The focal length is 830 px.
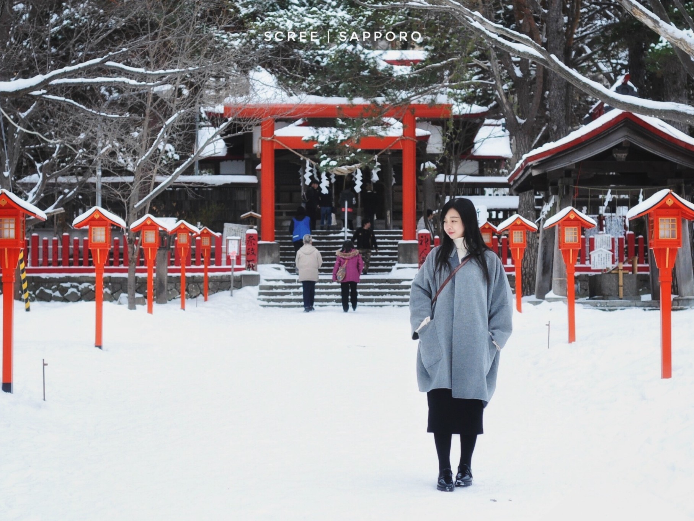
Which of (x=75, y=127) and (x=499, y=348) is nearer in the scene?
(x=499, y=348)

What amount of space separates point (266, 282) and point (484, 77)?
7.80m

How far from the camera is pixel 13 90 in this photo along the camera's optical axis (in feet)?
24.6

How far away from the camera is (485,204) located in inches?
1048

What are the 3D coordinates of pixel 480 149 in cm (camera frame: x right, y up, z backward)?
(460, 381, -2856)

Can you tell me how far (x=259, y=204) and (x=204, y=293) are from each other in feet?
31.3

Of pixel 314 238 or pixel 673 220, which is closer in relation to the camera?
pixel 673 220

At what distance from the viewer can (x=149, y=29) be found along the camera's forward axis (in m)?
14.2

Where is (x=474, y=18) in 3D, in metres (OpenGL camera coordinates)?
(1.45, 2.75, -9.41)

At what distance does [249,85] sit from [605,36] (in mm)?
7549

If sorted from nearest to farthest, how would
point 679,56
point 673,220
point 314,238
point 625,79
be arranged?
1. point 673,220
2. point 679,56
3. point 625,79
4. point 314,238

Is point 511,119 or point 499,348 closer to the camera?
point 499,348

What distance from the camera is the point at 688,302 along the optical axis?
14235mm

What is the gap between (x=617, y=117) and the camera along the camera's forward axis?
43.4ft

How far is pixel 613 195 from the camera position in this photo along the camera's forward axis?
750 inches

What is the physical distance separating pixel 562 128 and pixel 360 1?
22.8 feet

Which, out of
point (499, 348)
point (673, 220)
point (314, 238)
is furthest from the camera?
point (314, 238)

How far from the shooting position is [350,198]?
23.7m

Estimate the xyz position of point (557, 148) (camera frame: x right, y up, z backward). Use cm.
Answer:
(346, 185, -1364)

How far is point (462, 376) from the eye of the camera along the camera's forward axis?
4.46m

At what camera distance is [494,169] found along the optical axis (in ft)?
97.8

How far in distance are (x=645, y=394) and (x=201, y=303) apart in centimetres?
1220

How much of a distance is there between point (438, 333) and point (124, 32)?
15.2 meters
